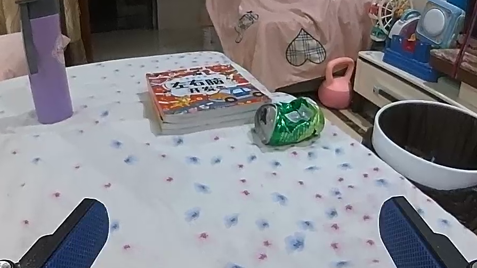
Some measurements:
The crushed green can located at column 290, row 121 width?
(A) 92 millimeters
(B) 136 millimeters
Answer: (A) 92 millimeters
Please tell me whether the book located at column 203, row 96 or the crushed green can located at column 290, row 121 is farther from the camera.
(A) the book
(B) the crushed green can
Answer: (A) the book
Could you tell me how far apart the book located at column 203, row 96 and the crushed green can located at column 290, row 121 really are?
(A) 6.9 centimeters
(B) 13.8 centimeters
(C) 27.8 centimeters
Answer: (B) 13.8 centimeters
